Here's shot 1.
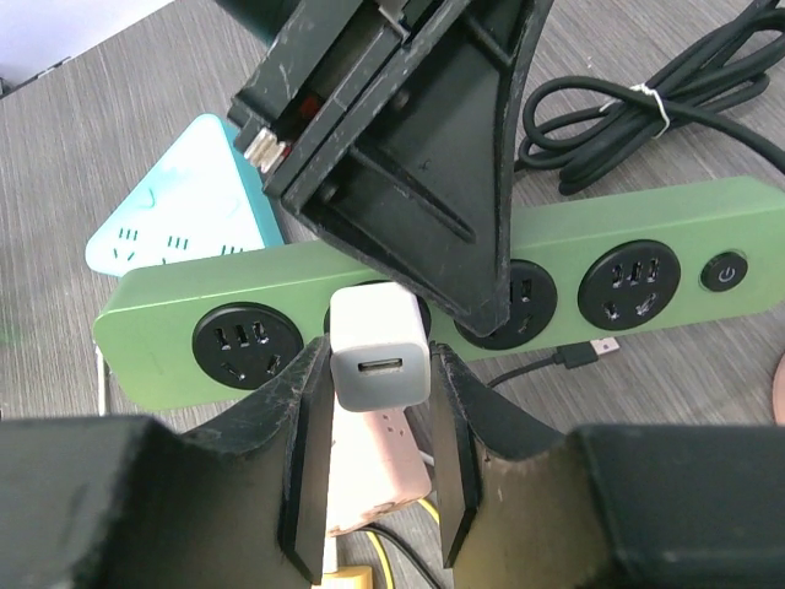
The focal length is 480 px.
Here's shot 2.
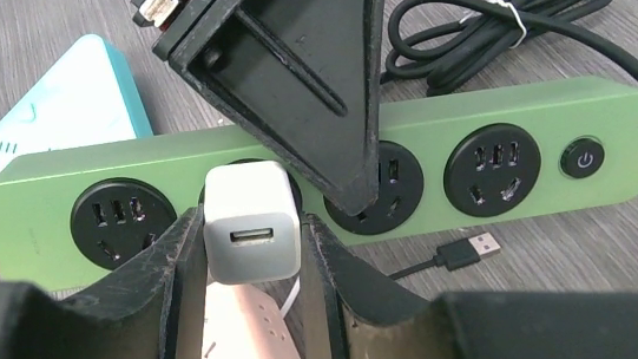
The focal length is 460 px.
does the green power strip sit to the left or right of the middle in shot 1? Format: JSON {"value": "right"}
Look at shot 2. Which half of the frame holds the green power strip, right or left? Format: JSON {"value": "left"}
